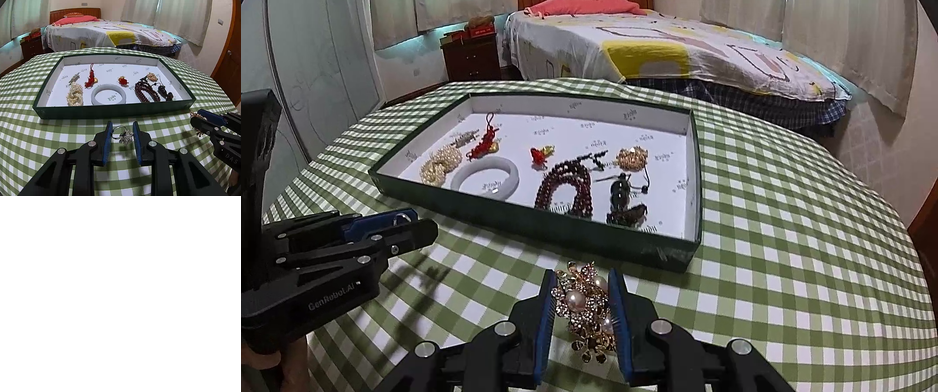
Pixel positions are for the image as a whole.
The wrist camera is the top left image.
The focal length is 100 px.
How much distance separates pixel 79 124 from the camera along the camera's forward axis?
0.508 feet

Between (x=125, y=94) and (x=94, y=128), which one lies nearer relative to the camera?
(x=94, y=128)

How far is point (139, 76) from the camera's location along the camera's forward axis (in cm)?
27.8

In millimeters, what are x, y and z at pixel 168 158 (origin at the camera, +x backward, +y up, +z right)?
(-61, -46, 37)

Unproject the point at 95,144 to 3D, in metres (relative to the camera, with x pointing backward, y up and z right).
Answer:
(-0.076, -0.038, -0.021)

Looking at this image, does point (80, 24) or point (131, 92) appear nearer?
point (131, 92)

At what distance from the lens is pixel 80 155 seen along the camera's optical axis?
0.204 ft

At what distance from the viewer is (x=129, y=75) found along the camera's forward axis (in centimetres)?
27.4

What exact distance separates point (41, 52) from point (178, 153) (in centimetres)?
226.0

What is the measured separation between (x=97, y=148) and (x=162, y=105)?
0.449 feet

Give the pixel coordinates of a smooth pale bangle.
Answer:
(109, 94)

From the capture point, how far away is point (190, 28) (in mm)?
982

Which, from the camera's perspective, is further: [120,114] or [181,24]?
[181,24]

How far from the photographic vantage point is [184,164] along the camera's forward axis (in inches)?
1.90

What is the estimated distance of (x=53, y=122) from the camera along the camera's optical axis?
0.15 metres

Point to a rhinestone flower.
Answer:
(123, 134)

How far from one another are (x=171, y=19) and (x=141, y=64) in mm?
1526

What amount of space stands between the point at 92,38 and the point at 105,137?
592 mm

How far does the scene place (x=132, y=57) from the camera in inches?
12.33
